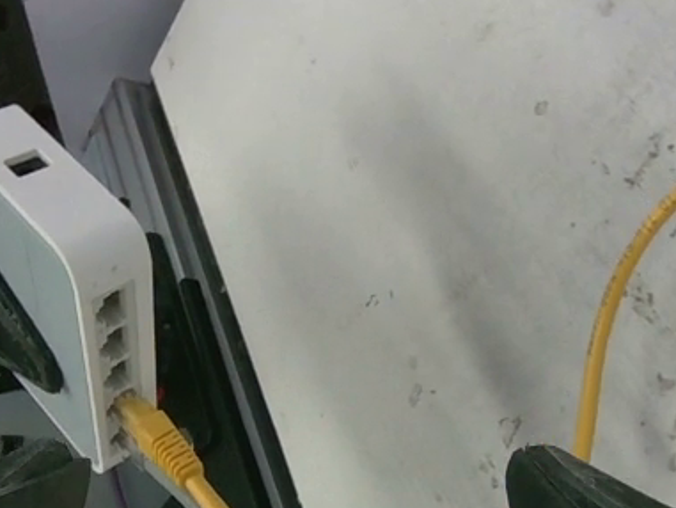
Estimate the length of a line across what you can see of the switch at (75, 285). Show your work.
Real size ≈ 8.8 cm
Edge pixels: (12, 106), (115, 399)
Size in the image = √((115 − 12)² + (399 − 106)²) = 311 px
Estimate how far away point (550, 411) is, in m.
0.323
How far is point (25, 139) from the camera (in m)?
0.211
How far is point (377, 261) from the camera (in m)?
0.417
